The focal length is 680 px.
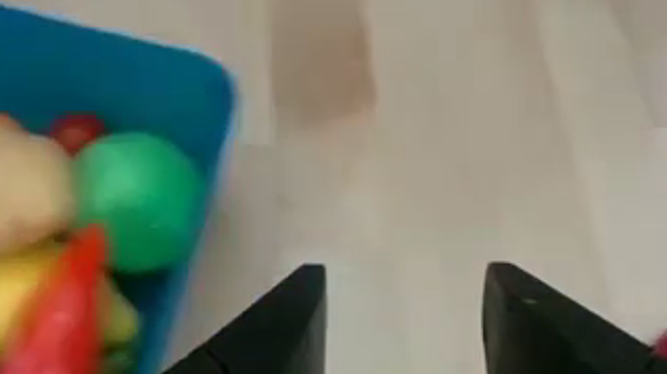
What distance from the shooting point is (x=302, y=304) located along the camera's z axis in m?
0.087

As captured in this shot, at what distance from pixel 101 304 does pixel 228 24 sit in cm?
16.6

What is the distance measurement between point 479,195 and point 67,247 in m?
0.175

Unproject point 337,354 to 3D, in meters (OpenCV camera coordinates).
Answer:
(0.002, 0.064, 0.260)

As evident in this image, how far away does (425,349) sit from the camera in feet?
0.872

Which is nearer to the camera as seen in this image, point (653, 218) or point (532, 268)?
point (532, 268)

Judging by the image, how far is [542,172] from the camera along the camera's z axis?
310 millimetres

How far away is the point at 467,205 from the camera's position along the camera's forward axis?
0.297 m

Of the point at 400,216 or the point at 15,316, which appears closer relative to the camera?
the point at 15,316

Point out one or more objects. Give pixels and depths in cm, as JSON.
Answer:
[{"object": "green ball", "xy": [141, 199], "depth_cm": 22.6}]

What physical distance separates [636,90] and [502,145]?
8.6 centimetres

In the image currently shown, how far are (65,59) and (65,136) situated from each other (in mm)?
29

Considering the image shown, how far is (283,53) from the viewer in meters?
0.318

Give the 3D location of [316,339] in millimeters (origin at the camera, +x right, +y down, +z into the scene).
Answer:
(-2, 20, 90)

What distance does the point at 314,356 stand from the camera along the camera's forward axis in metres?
0.088

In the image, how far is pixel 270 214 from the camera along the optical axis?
0.281 metres

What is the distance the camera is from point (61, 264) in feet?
0.645
